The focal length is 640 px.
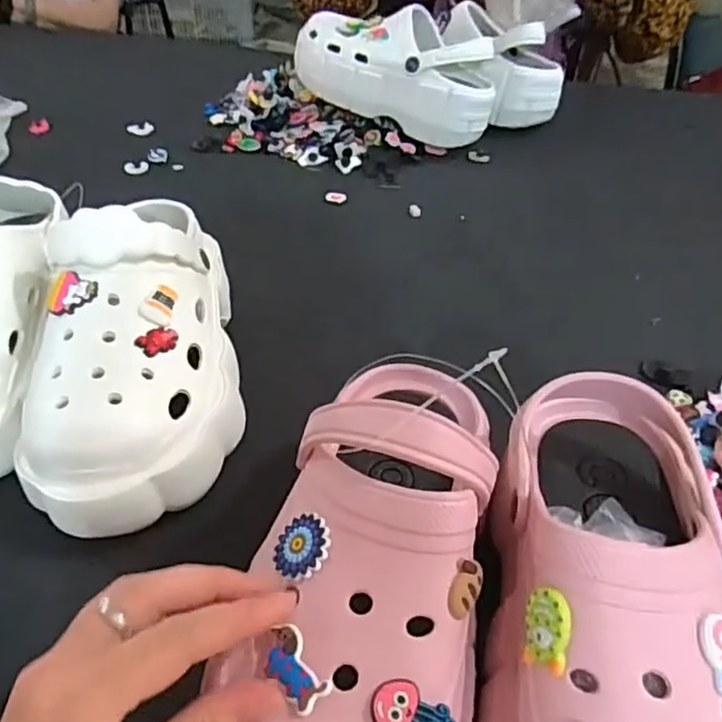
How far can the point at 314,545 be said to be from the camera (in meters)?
0.26

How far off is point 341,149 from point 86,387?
48.8cm

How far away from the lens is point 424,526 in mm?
254

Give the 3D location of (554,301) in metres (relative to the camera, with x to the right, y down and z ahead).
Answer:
(0.161, -0.049, 0.545)

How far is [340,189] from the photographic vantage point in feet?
2.28

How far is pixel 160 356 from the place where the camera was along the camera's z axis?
1.244 ft

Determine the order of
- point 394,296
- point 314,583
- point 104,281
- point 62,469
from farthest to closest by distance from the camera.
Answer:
point 394,296 > point 104,281 > point 62,469 > point 314,583

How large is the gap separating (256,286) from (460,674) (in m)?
0.36

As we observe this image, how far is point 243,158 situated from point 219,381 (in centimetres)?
42.9

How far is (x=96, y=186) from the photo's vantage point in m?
0.69

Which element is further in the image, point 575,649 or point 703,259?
point 703,259

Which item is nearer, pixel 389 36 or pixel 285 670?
pixel 285 670

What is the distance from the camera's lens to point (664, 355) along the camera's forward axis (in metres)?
0.49

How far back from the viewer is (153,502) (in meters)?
0.35

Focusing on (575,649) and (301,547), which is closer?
(575,649)

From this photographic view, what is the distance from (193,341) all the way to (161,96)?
2.086 ft

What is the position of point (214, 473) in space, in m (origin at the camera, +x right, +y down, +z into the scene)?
(-0.090, 0.069, 0.386)

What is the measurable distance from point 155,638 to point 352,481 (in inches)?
3.79

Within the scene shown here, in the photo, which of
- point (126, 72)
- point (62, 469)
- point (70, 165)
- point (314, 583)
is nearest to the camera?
point (314, 583)

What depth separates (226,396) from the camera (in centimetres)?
40.1

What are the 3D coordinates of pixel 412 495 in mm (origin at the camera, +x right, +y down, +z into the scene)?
(21, 55, 259)

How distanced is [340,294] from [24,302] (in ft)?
0.79

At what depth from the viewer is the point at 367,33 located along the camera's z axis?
0.74 m
